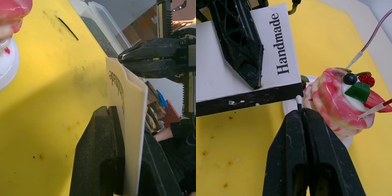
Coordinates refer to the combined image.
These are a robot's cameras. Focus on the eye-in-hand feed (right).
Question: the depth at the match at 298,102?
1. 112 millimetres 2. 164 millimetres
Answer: 1. 112 millimetres

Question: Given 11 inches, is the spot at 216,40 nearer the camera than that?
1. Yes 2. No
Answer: 1. Yes

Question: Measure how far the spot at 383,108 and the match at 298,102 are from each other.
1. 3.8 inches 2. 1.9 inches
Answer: 1. 3.8 inches

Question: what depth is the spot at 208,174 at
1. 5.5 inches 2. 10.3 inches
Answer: 1. 5.5 inches

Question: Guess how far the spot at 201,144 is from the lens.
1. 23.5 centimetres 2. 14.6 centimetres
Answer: 2. 14.6 centimetres

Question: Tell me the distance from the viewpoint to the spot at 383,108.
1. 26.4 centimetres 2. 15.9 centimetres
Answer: 2. 15.9 centimetres

